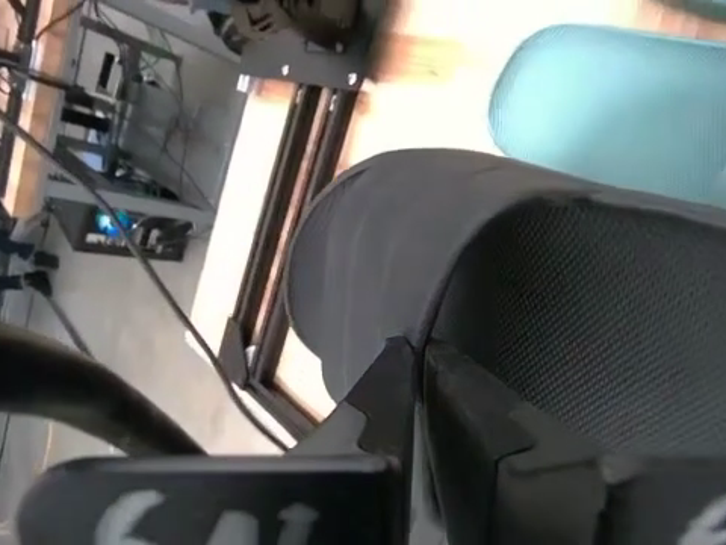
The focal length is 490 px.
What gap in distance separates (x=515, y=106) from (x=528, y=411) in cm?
23.0

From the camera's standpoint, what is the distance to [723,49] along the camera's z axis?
204 mm

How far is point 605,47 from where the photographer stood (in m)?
0.236

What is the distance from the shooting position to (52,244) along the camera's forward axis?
3.700 metres

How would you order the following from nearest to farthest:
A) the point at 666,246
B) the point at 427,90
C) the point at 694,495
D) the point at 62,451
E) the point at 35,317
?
the point at 694,495 → the point at 666,246 → the point at 427,90 → the point at 62,451 → the point at 35,317

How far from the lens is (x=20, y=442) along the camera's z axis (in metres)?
3.705

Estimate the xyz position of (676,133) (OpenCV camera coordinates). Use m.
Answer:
(0.139, -0.061, 0.212)

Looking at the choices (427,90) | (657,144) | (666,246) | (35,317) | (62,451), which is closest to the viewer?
(666,246)

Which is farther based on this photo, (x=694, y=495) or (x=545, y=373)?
(x=545, y=373)

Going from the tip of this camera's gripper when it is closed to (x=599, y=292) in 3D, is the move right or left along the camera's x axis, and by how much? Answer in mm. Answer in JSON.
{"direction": "right", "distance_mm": 51}

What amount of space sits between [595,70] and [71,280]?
381.4 cm

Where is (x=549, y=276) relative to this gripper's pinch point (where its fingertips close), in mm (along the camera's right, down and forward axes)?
(38, -19, 24)

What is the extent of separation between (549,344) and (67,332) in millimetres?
3788

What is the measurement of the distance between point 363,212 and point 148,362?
268.9 centimetres

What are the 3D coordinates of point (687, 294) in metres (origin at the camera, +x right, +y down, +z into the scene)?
(0.086, 0.006, 0.127)

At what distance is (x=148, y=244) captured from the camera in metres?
2.182

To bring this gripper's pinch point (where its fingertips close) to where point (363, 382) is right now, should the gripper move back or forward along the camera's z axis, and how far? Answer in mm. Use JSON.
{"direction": "back", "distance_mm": 28}

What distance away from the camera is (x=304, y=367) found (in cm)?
47.8

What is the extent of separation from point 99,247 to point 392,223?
2232mm

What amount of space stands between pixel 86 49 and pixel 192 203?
2.100 m

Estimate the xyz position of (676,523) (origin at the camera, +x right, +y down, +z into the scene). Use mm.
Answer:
(24, 19, 36)

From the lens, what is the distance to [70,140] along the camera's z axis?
2464mm

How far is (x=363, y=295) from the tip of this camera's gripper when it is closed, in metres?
0.036

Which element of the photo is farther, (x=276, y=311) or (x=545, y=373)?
(x=276, y=311)

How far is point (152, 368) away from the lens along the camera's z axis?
2.526m

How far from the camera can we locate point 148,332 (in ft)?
8.433
